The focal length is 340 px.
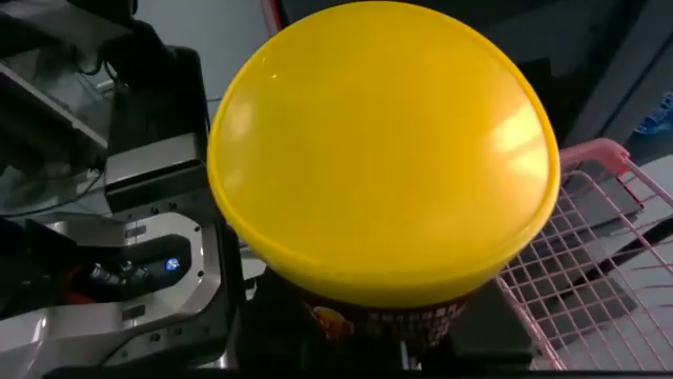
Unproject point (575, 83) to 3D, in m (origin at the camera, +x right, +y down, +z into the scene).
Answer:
(0.243, -0.107, 0.346)

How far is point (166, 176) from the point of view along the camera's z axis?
43.2cm

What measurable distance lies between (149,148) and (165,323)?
21.7cm

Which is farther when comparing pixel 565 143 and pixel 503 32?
pixel 565 143

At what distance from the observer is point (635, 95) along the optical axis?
1.179 ft

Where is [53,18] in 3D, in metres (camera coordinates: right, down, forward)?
(-0.307, -0.187, 0.375)

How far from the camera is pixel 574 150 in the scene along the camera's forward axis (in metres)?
0.403

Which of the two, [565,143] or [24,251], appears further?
[565,143]

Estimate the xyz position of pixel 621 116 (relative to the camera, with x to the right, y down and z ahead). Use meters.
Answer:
(0.322, -0.083, 0.384)

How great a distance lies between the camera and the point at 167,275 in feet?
1.303

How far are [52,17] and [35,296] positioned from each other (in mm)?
294

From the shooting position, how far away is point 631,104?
371 mm

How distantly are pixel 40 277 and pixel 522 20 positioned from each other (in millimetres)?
480

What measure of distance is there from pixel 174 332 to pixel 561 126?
1.600 ft

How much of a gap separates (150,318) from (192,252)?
0.078 metres

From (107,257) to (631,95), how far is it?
588 mm

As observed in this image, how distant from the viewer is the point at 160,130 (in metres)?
0.458

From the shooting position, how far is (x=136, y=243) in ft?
1.305

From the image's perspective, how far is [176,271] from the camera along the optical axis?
399 millimetres

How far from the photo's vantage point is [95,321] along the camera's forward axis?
0.348 m
